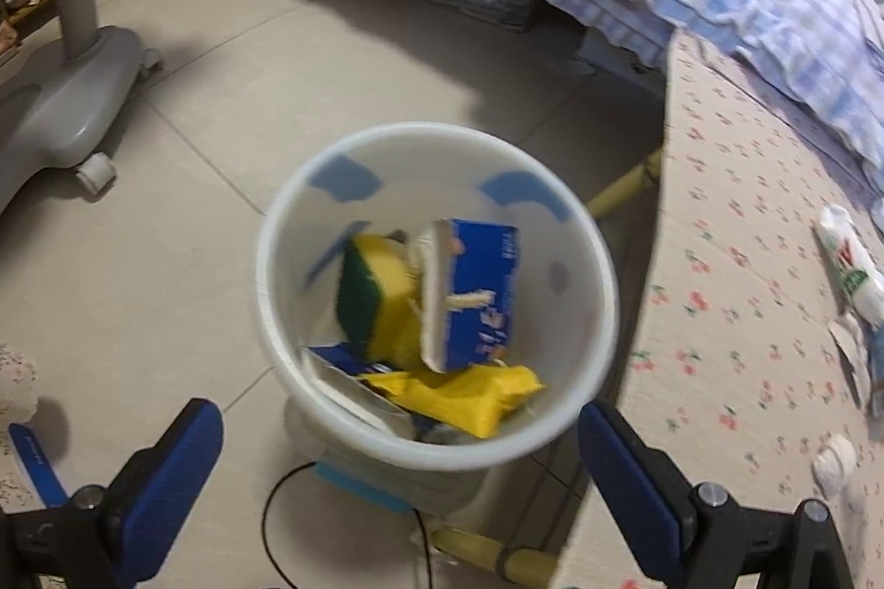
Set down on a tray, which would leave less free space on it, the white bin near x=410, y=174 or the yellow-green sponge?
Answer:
The white bin.
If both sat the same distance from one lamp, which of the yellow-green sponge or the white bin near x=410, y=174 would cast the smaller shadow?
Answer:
The yellow-green sponge.
